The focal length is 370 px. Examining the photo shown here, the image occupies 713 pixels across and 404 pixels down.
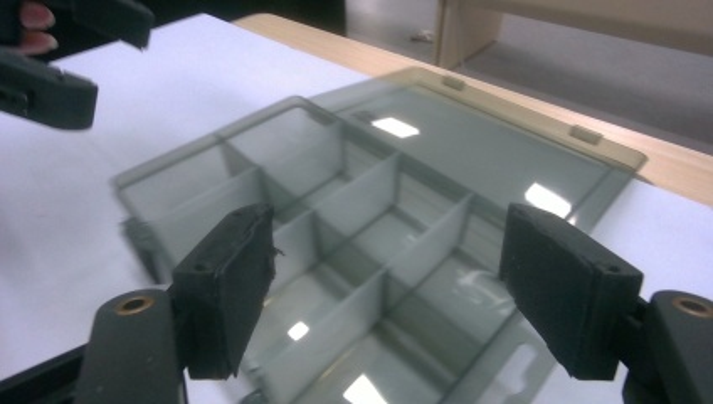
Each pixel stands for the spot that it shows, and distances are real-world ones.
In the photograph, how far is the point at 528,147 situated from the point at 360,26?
2288mm

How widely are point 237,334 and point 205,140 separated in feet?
0.592

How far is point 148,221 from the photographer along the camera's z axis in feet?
0.576

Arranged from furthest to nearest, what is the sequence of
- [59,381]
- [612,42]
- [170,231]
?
[612,42] > [170,231] > [59,381]

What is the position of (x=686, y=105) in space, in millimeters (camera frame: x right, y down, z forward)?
(1404, -413, 1544)

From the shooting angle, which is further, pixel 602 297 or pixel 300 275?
pixel 300 275

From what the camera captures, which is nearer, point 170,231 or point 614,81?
point 170,231

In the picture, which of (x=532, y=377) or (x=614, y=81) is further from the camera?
(x=614, y=81)

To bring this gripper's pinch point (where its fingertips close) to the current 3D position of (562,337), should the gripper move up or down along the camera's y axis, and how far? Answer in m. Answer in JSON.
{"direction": "down", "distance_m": 0.020}

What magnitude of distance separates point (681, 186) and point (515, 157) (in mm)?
127

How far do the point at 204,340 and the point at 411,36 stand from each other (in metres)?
2.338

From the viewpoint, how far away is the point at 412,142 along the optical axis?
11.19 inches

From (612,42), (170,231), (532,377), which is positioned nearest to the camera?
(532,377)

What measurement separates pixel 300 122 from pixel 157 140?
0.127m

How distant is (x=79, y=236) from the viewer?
0.754 ft

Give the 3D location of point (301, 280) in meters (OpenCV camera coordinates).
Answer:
(-0.029, 0.042, 0.198)

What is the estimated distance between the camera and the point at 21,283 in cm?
20.6

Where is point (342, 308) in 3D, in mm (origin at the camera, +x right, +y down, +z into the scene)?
(-6, 42, 145)

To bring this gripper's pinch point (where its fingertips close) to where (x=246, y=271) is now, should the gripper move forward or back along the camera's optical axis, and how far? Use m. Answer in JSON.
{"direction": "back", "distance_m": 0.033}

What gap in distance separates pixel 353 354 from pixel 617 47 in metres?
2.431

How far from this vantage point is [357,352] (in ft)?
0.554

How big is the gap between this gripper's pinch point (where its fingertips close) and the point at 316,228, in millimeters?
80

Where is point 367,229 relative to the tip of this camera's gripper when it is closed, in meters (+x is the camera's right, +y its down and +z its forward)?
(-0.002, 0.010, 0.108)

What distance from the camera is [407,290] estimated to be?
0.618 ft

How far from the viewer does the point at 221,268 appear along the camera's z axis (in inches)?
2.66

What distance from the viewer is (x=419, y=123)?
11.89 inches

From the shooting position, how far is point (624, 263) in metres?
0.066
